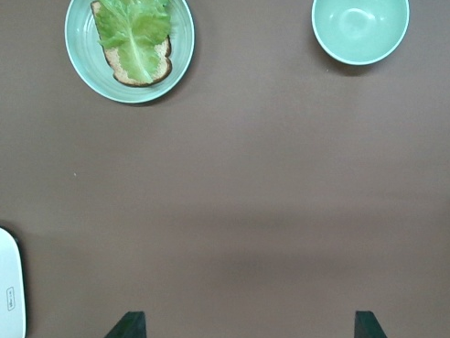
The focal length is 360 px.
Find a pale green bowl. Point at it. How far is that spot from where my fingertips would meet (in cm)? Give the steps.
Where the fingertips would meet: pixel (251, 319), depth: about 16.4 cm
Pale green bowl: pixel (360, 3), depth: about 52.3 cm
Forward = object depth - fingertip depth = 52.3 - 16.4 = 35.9 cm
Right of the fingertips: about 14.0 cm
Down from the fingertips: about -33.3 cm
Straight-line distance = sqrt(forward^2 + right^2 + down^2) = sqrt(35.9^2 + 14.0^2 + (-33.3)^2) = 50.9 cm
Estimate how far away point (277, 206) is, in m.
0.580
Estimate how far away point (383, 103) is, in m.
0.554
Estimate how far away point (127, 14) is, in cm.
51.9
